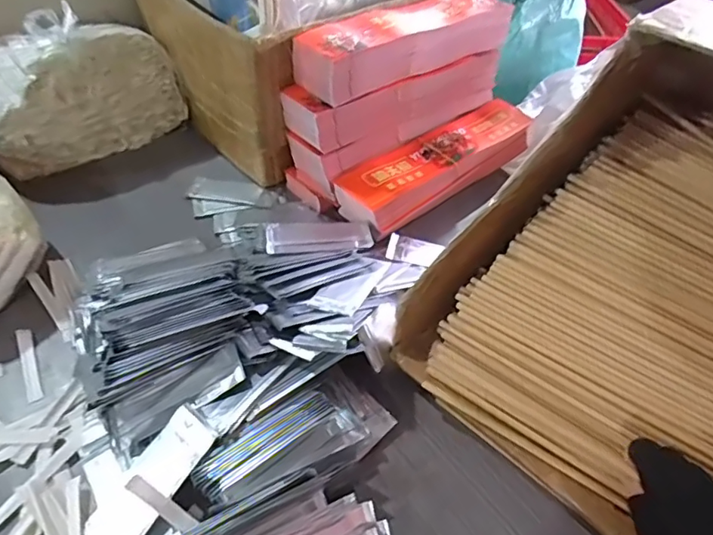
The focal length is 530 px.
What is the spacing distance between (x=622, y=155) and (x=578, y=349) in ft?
0.770

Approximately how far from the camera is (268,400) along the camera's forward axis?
0.476 m

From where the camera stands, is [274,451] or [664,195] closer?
[274,451]

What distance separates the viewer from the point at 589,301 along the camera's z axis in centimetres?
50.3

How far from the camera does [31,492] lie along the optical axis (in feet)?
1.538

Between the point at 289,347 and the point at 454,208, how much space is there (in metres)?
0.357

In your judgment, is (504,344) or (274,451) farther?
(504,344)

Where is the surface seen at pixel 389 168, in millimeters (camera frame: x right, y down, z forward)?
(45, -133, 711)

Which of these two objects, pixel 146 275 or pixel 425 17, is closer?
pixel 146 275

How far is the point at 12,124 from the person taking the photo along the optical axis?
693mm

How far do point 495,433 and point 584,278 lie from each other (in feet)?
0.568

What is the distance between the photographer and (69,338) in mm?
586

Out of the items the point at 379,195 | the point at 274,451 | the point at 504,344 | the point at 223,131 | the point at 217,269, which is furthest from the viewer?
the point at 223,131

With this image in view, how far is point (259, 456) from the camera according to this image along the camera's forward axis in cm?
45.7

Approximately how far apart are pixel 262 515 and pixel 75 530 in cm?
15.5

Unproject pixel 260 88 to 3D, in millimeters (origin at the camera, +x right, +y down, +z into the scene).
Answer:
(-116, -218, 654)

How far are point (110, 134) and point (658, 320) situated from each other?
0.746m

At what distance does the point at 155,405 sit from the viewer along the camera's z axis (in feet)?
1.592

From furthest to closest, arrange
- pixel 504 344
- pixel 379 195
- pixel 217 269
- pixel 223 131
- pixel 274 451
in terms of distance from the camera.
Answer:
pixel 223 131, pixel 379 195, pixel 217 269, pixel 504 344, pixel 274 451

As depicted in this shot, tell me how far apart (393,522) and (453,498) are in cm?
5.9

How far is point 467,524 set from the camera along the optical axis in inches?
18.19

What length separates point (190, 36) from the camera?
0.688 m

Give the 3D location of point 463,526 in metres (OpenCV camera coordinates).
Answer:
(0.093, 0.225, 0.461)
